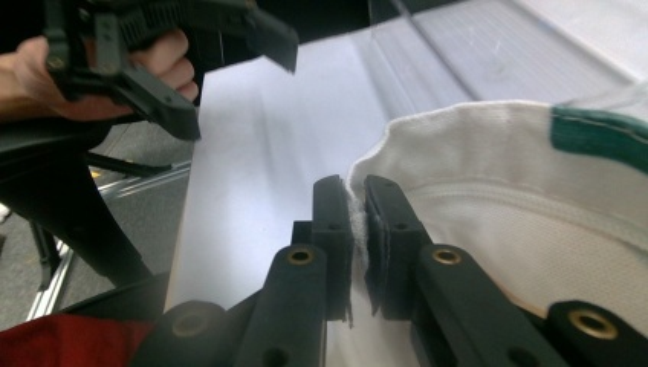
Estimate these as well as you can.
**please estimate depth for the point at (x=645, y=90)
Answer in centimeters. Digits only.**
22.7

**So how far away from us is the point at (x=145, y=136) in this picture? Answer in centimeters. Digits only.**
157.9

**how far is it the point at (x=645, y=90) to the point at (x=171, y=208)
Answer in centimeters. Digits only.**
129.3

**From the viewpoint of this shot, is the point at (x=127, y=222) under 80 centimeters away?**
no

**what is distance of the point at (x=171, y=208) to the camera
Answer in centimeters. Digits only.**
124.0

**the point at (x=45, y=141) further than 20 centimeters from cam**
yes

